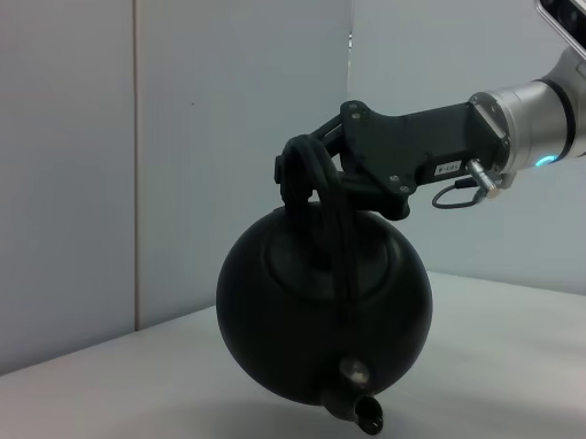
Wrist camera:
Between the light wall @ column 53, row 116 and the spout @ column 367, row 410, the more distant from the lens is the light wall.
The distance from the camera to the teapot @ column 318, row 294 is 355 mm.
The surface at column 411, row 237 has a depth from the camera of 906 mm.
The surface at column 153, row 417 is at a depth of 452 mm.
